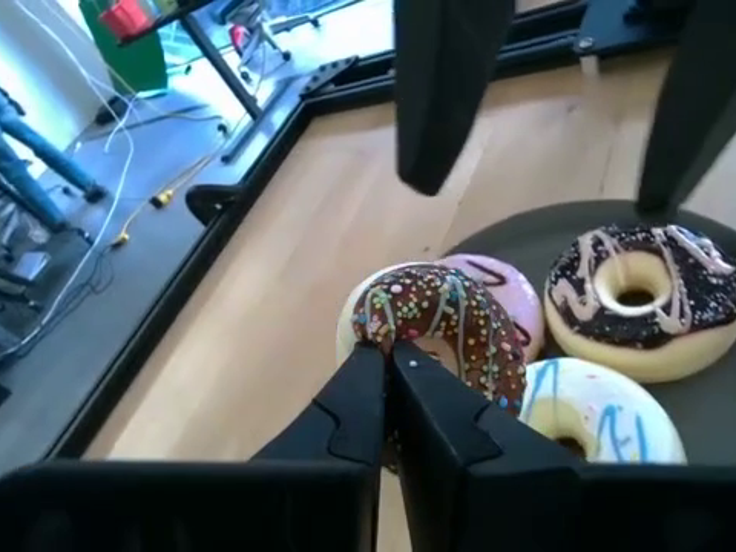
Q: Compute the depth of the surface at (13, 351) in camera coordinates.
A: 2.699 m
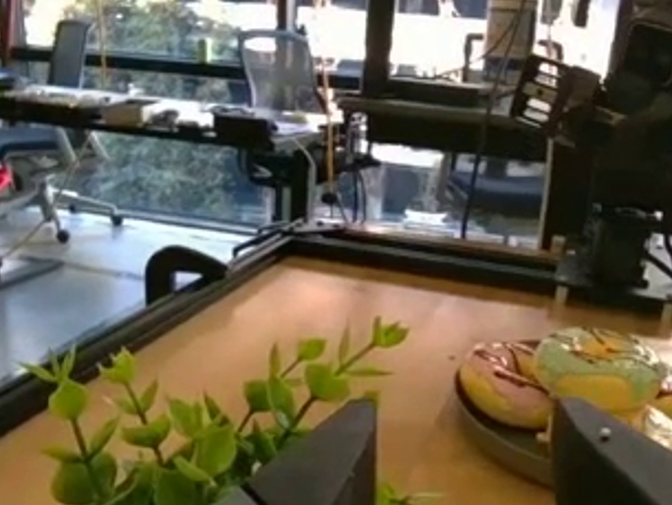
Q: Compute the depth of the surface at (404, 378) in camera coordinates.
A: 0.547 m
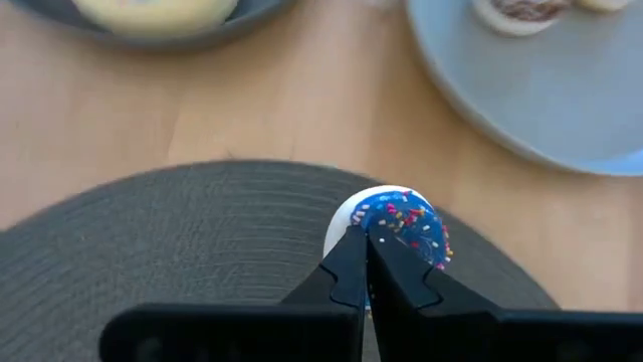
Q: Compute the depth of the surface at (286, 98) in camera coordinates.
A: 0.171 m
